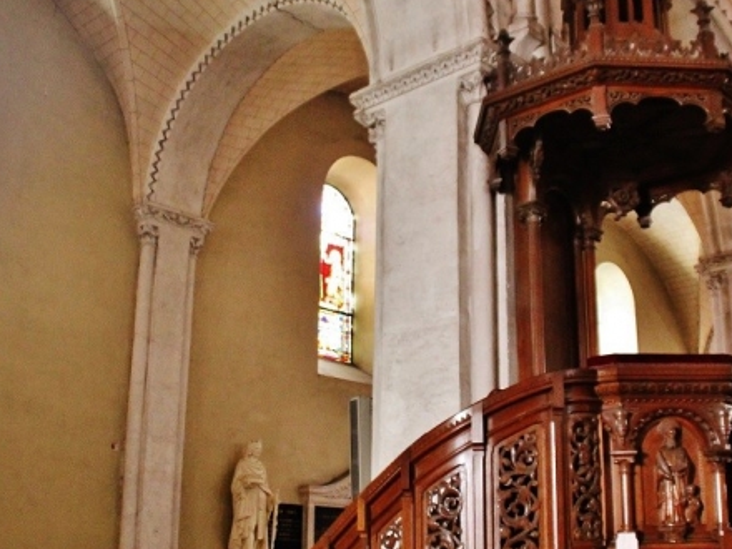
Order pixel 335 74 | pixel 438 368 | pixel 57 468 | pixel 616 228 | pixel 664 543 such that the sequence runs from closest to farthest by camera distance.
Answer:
pixel 664 543 < pixel 438 368 < pixel 57 468 < pixel 335 74 < pixel 616 228

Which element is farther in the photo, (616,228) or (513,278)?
(616,228)

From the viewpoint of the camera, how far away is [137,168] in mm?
10555

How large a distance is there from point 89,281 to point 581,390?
6.79 metres

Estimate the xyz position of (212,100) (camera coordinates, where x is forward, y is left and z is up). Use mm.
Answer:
(10594, 1492, 1692)

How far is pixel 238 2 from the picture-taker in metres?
9.94

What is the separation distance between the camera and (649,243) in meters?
16.6

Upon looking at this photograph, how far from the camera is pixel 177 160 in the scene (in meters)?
10.7

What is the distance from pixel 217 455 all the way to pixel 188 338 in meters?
1.22

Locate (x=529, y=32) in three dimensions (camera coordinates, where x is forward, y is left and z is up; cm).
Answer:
(614, -94, 139)

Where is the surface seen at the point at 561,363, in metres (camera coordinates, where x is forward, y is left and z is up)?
(5.85, -1.07, -0.49)

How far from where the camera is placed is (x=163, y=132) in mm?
10546

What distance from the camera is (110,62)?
10417mm

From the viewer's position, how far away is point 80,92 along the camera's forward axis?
1030cm

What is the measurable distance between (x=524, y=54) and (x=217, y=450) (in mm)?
6046

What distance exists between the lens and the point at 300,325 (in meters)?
11.9

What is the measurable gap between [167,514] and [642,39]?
21.3 feet

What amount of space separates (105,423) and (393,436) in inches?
185

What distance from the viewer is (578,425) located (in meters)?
4.17

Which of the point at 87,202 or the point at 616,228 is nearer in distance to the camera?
the point at 87,202

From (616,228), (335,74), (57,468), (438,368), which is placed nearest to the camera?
(438,368)

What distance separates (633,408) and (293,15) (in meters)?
6.58

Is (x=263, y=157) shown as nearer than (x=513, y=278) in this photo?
No
